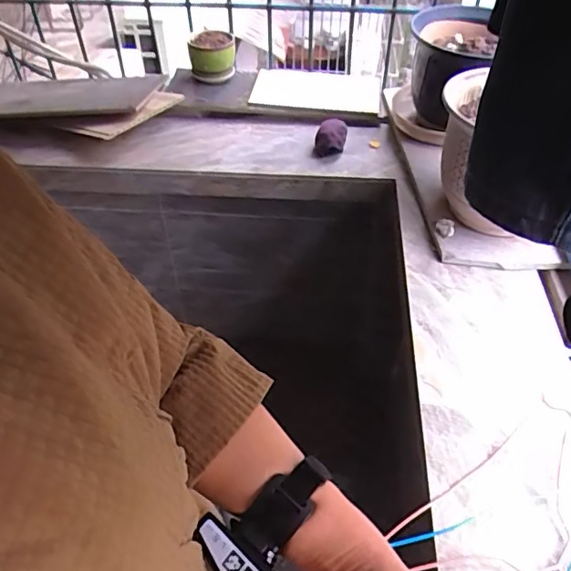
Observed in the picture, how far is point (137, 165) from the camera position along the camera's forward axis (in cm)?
128.9

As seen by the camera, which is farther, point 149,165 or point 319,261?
point 319,261

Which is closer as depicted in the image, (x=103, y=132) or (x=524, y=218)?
(x=524, y=218)

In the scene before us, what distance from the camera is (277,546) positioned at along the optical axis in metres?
0.372

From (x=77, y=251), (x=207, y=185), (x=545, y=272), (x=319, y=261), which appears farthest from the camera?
(x=319, y=261)

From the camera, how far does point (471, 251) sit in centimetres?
97.7

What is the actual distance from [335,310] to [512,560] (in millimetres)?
1032

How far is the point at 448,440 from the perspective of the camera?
73.0cm

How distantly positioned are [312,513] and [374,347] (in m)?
1.260

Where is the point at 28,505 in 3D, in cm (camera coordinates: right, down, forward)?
(-8.8, 7.5, 18.0)

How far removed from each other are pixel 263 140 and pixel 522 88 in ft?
3.367

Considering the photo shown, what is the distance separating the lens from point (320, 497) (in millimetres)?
373

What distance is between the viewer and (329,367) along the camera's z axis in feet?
5.566

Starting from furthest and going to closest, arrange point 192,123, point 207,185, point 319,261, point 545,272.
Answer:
point 319,261 > point 192,123 > point 207,185 > point 545,272

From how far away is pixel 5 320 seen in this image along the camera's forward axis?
205mm

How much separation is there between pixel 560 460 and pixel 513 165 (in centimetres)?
53.6

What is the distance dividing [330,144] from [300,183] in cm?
12.6

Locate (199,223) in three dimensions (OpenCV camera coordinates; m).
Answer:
(-0.240, -0.174, 1.463)

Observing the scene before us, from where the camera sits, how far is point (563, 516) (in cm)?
64.7

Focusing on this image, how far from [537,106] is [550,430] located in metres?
0.563

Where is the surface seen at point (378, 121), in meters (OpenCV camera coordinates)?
(0.230, -0.403, 1.296)

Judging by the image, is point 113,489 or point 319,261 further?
point 319,261

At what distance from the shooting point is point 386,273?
1.418 metres
